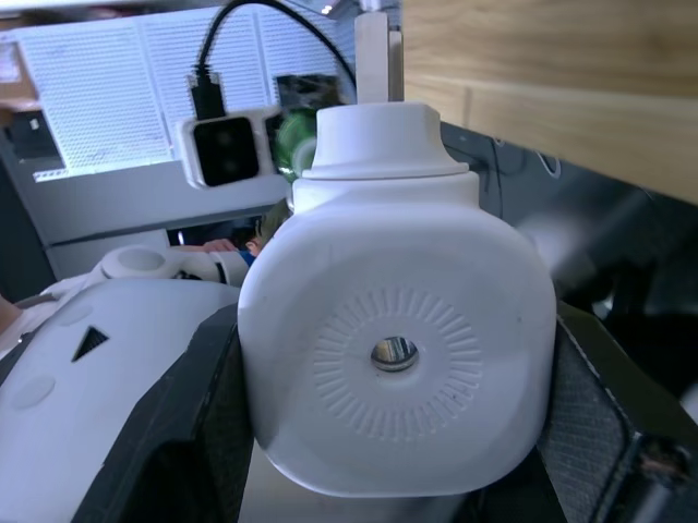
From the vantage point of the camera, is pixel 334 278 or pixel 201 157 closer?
pixel 334 278

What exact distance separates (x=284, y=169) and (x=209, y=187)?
0.05m

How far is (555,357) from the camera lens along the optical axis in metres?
0.08

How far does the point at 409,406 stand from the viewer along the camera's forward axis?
0.261 feet

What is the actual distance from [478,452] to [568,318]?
0.03 meters

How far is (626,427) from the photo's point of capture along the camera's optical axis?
0.06 meters

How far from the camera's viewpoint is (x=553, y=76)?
352 millimetres

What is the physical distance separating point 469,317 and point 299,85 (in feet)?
0.80

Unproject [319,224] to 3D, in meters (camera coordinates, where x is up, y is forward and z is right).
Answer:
(0.007, 0.070, -0.005)

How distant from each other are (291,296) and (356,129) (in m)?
0.03

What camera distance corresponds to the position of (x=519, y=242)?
0.07 meters

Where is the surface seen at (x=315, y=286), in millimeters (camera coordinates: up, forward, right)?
(-4, 72, -6)

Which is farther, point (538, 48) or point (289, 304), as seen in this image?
point (538, 48)

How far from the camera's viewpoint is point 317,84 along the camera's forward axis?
0.28 metres

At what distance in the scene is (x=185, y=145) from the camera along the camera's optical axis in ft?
0.84

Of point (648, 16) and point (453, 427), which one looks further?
point (648, 16)

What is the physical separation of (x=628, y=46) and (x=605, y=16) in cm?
3.0

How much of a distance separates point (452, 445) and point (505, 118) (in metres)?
0.43

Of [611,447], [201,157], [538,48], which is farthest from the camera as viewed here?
[538,48]

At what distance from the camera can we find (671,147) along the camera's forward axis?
0.26 m

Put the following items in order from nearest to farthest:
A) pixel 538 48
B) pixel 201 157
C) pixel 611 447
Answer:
pixel 611 447
pixel 201 157
pixel 538 48

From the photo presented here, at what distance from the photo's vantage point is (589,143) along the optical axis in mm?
328

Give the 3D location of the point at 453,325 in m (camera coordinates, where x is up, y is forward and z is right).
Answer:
(-0.010, 0.074, 0.018)
